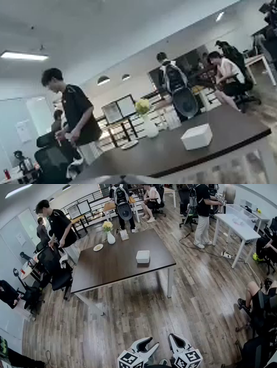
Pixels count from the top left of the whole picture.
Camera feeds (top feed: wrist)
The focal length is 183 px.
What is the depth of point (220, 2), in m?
4.030
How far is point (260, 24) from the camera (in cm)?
447.0
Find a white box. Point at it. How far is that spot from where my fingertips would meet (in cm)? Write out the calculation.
Where the fingertips would meet: at (115, 175), depth ≈ 10.7 cm
White box: at (198, 138), depth ≈ 84.2 cm
Ahead = object depth − fingertip depth = 84.2 − 10.7 = 73.5 cm
Right of the fingertips ≈ 35.2 cm
Down from the fingertips ≈ 18.6 cm
Distance = √(ahead² + right² + down²) = √(73.5² + 35.2² + 18.6²) = 83.6 cm
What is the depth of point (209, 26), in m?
4.813
